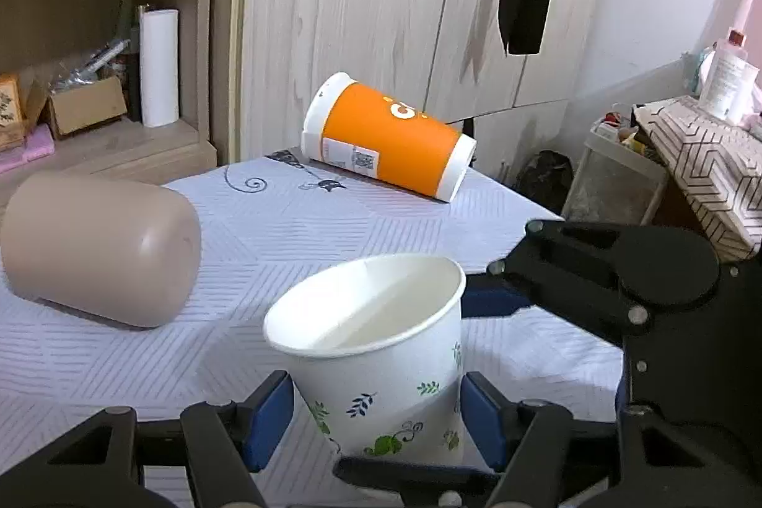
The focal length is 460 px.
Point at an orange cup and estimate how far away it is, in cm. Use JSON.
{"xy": [386, 142], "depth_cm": 36.3}
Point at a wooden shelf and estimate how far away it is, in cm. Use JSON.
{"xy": [33, 77], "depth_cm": 58.3}
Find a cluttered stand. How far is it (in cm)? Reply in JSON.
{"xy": [696, 163], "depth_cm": 55.1}
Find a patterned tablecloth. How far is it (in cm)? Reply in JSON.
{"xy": [256, 238], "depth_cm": 31.4}
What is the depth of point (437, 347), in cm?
13.2
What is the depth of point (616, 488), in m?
0.061
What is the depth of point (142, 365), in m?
0.217
